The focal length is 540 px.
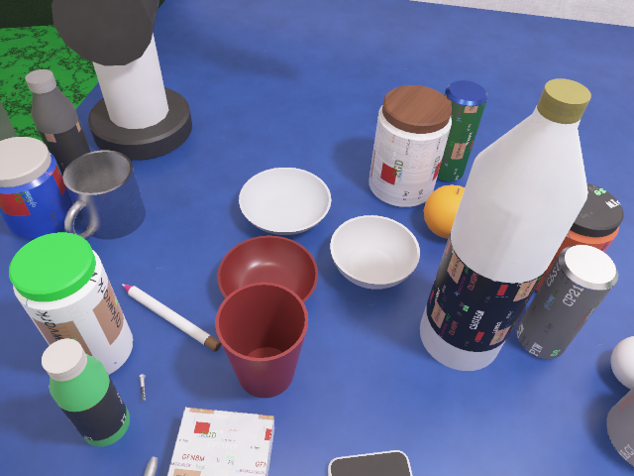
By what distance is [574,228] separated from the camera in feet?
1.814

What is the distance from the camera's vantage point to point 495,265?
43.8 centimetres

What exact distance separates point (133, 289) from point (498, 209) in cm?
40.6

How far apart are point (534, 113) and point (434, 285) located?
0.211 meters

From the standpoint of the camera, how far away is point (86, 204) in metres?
0.623

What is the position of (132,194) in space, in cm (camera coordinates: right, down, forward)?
(-22.2, -5.2, 64.7)

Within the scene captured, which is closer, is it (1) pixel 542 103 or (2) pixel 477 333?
(1) pixel 542 103

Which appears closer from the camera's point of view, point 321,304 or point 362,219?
point 321,304

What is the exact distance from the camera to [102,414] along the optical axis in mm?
462

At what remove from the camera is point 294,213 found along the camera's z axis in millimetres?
702

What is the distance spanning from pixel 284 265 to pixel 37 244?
10.67 inches

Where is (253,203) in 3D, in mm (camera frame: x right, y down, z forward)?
(-83, -45, 703)

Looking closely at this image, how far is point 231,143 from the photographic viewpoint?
79.8 cm

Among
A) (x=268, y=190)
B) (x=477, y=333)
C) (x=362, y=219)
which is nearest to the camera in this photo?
(x=477, y=333)

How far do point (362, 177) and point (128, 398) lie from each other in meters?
0.417

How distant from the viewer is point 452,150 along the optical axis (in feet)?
2.335

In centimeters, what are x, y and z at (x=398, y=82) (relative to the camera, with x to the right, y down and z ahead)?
(14.0, -26.5, 92.0)

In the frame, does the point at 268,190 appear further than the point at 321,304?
Yes

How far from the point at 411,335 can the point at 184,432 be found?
10.11 inches

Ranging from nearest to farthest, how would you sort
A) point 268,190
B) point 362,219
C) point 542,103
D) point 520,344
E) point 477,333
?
point 542,103, point 477,333, point 520,344, point 362,219, point 268,190

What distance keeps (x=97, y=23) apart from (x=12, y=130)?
5.523ft

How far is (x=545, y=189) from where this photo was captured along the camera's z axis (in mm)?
384

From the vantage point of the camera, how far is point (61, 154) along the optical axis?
67.6cm
